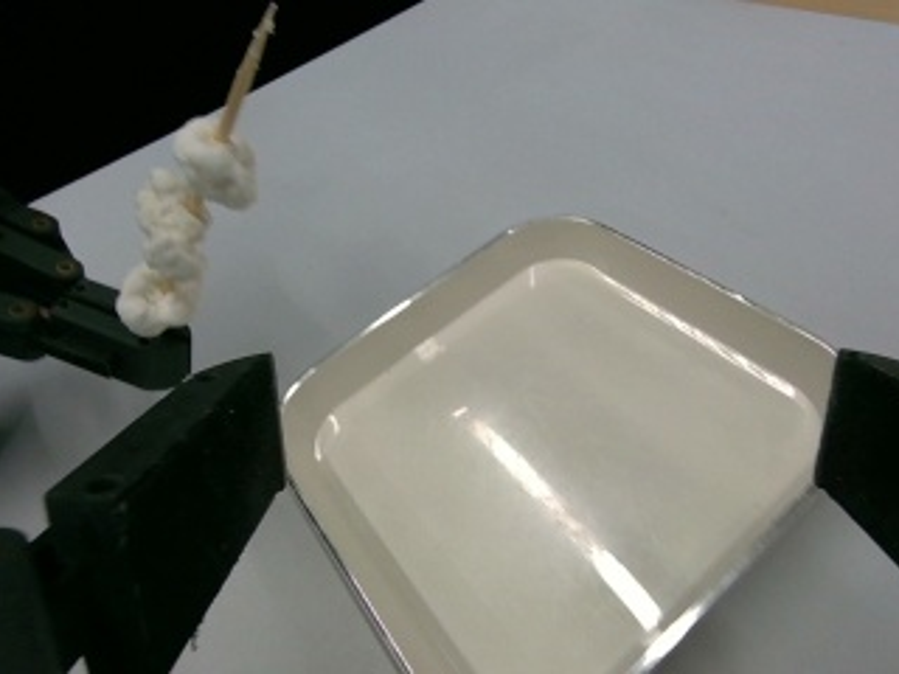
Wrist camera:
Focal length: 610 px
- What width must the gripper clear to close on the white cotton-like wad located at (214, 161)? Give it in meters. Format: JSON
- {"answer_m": 0.016}
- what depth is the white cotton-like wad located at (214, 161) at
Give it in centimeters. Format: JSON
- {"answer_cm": 15.0}
